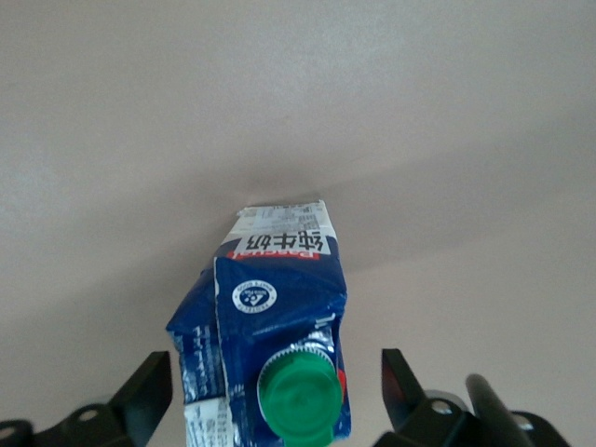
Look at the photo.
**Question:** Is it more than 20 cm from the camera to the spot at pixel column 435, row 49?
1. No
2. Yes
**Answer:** 2

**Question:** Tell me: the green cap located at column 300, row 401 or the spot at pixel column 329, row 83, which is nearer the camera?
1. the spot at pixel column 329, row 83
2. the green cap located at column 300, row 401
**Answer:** 2

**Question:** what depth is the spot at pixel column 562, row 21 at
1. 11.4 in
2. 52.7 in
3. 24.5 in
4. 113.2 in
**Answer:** 1

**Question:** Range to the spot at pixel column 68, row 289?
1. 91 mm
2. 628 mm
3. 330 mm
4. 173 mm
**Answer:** 3

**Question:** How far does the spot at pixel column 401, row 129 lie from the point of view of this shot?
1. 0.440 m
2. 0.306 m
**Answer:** 2

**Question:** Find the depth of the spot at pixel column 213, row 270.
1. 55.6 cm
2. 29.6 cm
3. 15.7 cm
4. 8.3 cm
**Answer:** 3

